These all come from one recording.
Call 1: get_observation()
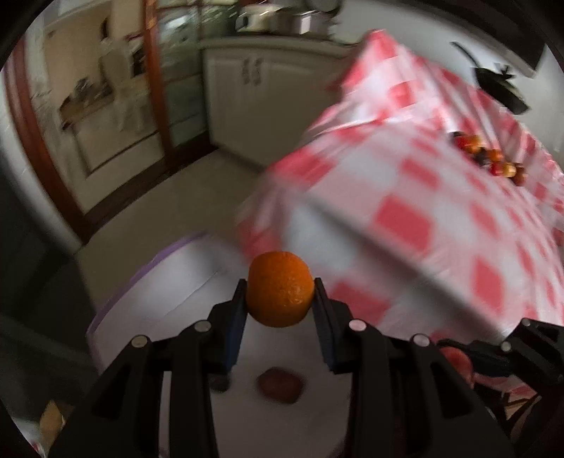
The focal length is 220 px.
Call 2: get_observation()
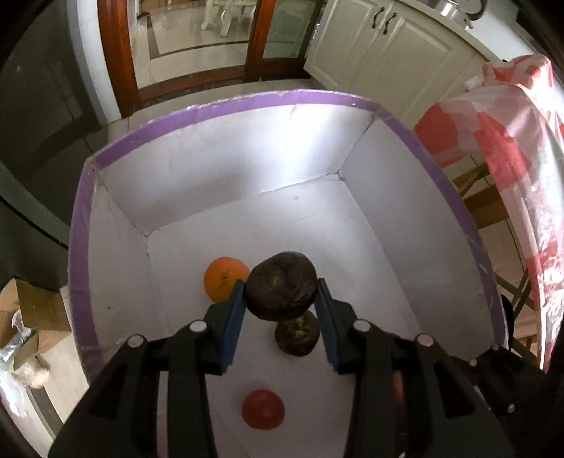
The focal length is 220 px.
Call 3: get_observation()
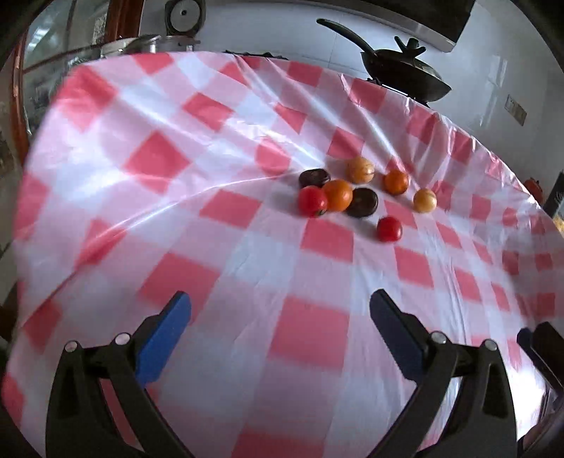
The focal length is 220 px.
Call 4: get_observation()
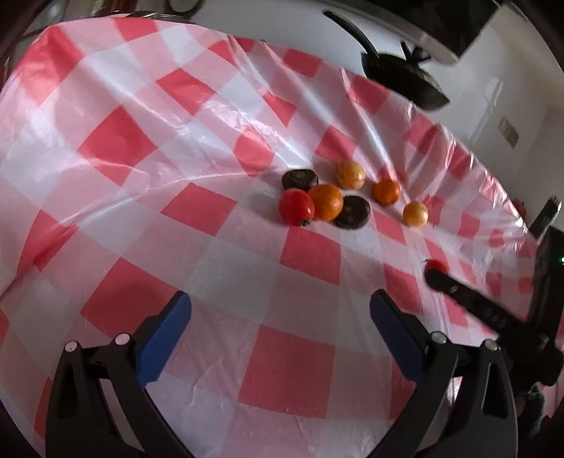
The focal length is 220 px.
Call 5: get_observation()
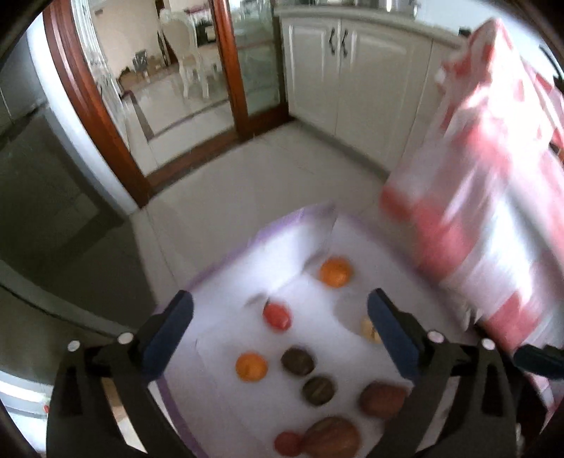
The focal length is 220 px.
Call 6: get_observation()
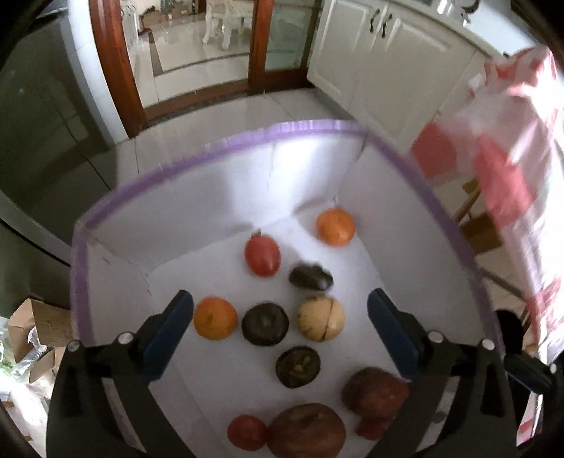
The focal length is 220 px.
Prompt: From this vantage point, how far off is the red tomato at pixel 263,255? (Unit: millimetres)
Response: About 193 millimetres from the camera.

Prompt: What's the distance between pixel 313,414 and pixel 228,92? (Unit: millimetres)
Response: Around 1412 millimetres, point to point.

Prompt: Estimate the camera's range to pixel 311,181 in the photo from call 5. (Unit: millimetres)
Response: Around 1027 millimetres.

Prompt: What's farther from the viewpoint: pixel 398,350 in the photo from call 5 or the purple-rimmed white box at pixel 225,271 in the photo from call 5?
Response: It would be the purple-rimmed white box at pixel 225,271 in the photo from call 5.

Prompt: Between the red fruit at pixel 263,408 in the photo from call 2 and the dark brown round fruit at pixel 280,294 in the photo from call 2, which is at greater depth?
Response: The red fruit sits farther back.

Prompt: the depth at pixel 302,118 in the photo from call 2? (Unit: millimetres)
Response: Around 162 millimetres.

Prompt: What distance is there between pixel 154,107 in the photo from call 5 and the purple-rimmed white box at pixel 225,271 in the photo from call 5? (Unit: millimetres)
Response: About 2765 millimetres apart.

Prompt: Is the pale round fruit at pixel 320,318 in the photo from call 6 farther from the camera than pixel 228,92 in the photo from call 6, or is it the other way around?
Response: My answer is pixel 228,92 in the photo from call 6.

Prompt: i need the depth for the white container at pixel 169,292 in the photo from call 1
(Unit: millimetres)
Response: It's about 292 millimetres away.

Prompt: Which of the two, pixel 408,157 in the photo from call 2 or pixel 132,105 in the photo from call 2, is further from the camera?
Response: Pixel 132,105 in the photo from call 2 is the farther one.

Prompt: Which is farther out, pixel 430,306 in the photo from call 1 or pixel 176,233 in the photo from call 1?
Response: That would be pixel 176,233 in the photo from call 1.

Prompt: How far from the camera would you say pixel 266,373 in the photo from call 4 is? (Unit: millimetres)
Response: 111 millimetres or so.

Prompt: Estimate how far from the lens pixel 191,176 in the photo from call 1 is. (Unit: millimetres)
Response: Approximately 1241 millimetres.

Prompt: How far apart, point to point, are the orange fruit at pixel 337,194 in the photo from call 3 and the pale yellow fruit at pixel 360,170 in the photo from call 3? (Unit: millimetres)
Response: That's roughly 107 millimetres.

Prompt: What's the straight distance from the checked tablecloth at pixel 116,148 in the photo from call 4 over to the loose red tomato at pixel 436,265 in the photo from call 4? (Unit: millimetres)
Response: Close to 318 millimetres.

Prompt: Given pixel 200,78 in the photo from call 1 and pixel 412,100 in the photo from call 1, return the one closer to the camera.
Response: Pixel 412,100 in the photo from call 1 is closer.

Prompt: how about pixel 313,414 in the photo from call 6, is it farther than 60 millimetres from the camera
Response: yes

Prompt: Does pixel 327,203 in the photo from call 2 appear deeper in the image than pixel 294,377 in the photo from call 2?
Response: yes

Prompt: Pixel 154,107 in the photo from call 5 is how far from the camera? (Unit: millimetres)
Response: Estimated at 1965 millimetres.

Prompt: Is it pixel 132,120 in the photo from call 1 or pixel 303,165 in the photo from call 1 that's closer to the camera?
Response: The nearer one is pixel 303,165 in the photo from call 1.

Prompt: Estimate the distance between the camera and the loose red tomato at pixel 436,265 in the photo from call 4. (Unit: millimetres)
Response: Around 179 millimetres.

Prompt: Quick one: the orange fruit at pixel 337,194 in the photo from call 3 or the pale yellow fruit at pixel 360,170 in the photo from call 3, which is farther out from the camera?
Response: It's the pale yellow fruit.

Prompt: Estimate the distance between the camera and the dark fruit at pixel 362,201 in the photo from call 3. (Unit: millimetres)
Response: About 263 millimetres.

